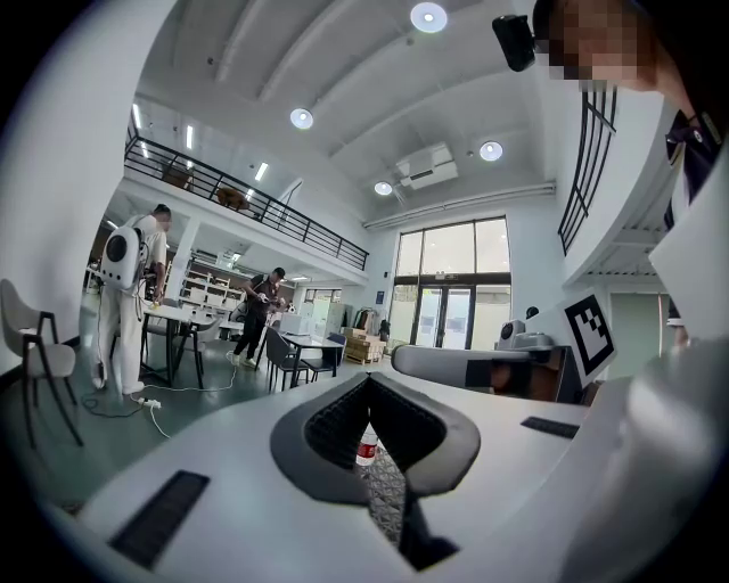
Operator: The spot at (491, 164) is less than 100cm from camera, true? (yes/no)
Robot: No
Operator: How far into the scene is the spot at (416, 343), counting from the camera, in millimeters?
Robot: About 4602mm
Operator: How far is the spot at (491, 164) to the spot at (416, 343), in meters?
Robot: About 5.372m
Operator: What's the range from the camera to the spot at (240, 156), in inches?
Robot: About 150.2in
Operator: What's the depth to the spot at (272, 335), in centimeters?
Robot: About 166.3cm
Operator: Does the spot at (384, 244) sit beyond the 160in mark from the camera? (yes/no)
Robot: Yes
